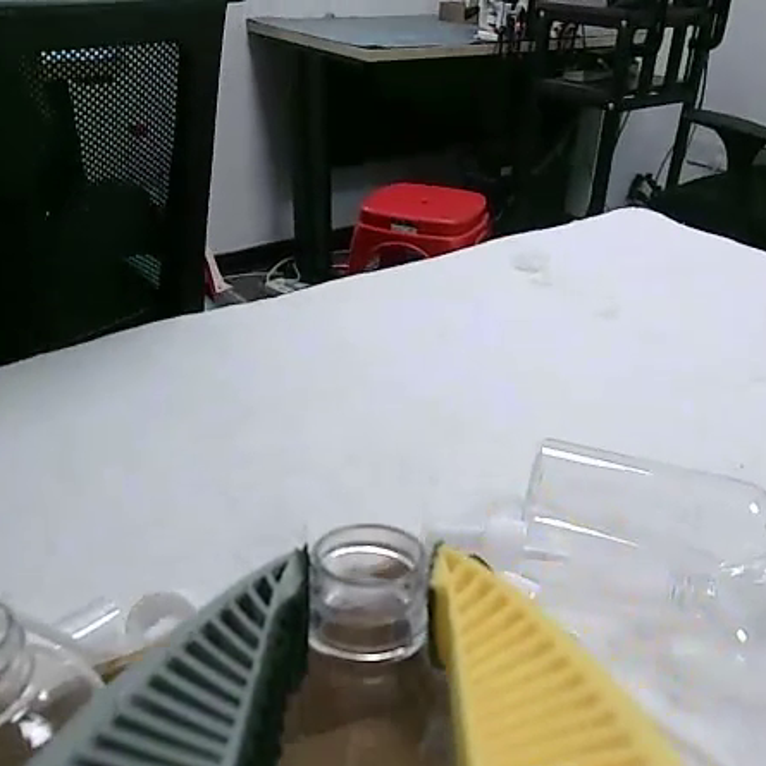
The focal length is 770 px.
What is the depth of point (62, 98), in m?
0.458
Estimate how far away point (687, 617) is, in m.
0.291
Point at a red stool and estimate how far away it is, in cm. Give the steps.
Pixel: (408, 222)
Endpoints: (354, 232), (485, 205)
Apparent size = √((485 − 354)² + (232 − 205)²) = 134 px
True size ≈ 28.2 cm
Depth = focal length × true size / apparent size = 770 × 28.2 / 134 = 162.0 cm
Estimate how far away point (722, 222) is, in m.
1.680
